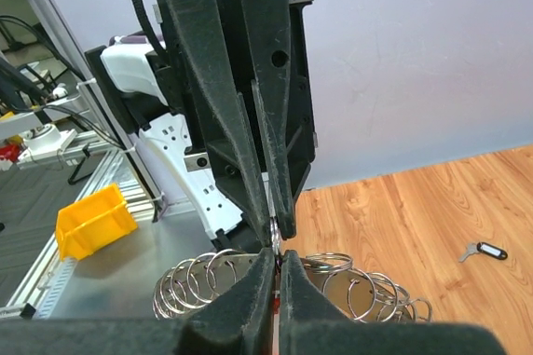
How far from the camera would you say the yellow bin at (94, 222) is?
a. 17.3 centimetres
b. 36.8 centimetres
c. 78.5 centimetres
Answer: c.
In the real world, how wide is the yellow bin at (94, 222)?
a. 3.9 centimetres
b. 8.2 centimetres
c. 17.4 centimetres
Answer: c.
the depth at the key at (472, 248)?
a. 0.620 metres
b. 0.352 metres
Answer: a.
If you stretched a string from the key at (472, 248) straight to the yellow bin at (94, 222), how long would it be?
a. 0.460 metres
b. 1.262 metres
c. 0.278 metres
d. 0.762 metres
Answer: d.
